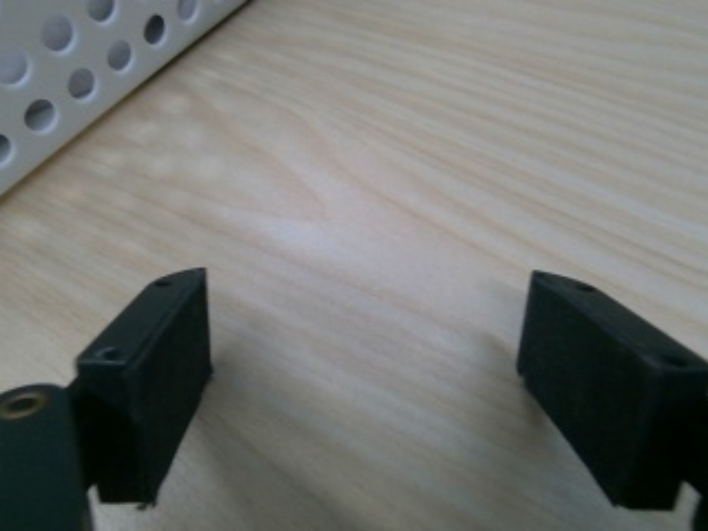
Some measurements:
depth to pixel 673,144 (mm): 147
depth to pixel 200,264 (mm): 117
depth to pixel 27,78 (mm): 120
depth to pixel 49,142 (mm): 130
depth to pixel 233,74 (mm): 153
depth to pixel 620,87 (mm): 158
